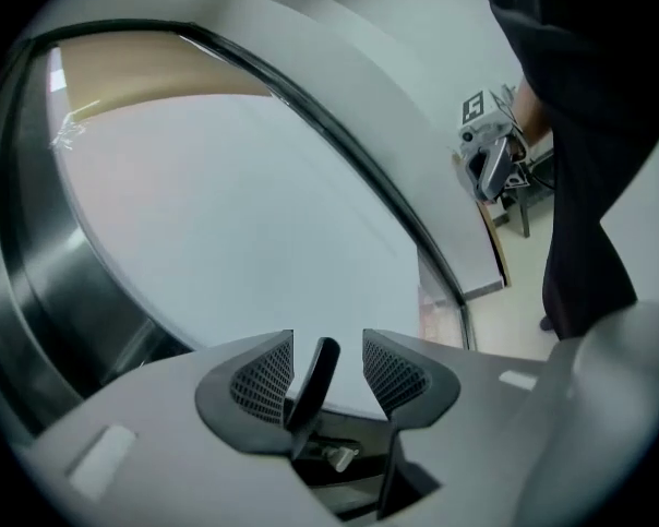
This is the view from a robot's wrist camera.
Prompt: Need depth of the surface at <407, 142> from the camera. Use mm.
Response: approx. 521 mm

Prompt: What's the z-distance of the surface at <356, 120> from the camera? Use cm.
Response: approx. 51.4 cm

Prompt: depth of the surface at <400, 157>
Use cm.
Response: approx. 56.7 cm

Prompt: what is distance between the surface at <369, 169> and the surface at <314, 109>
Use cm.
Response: approx. 32.1 cm

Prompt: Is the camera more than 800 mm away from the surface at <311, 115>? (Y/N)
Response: N

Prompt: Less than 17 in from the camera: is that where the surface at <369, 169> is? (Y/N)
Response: N

